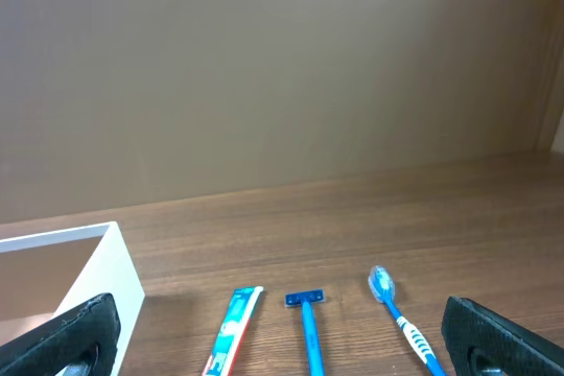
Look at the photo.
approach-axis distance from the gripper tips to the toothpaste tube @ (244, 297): 0.204 meters
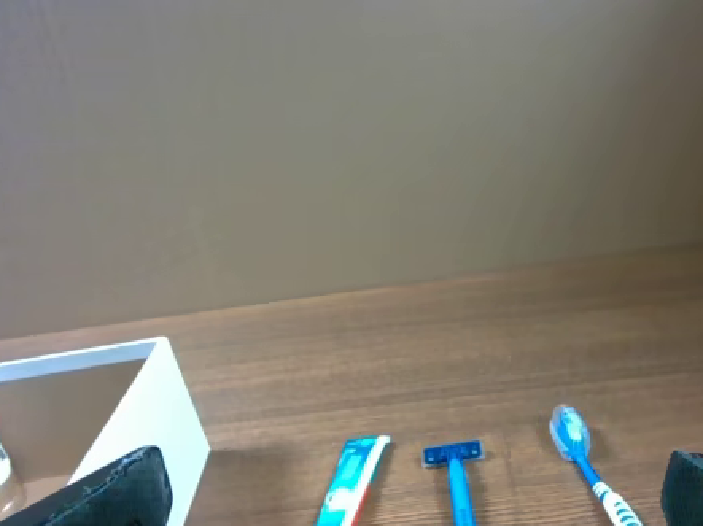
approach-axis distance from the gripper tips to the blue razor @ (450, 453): 0.200 meters
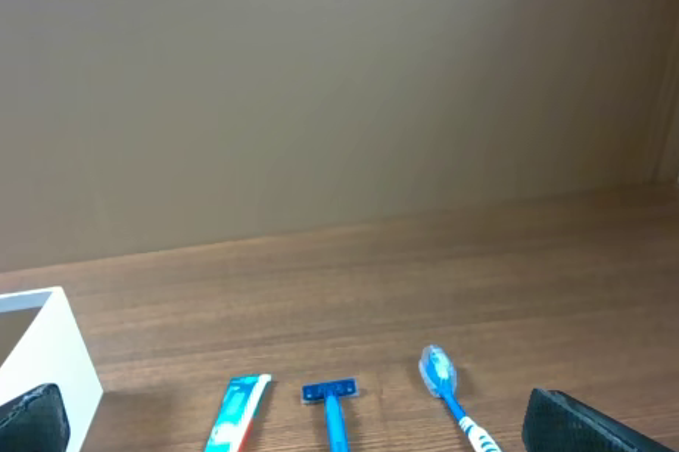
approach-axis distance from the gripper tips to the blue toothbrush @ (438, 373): 0.197 meters
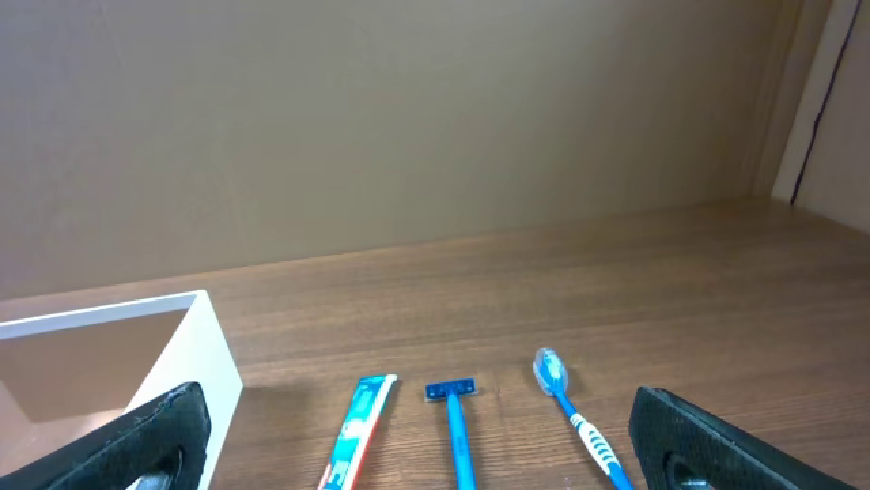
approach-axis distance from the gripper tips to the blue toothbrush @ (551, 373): 0.197 meters
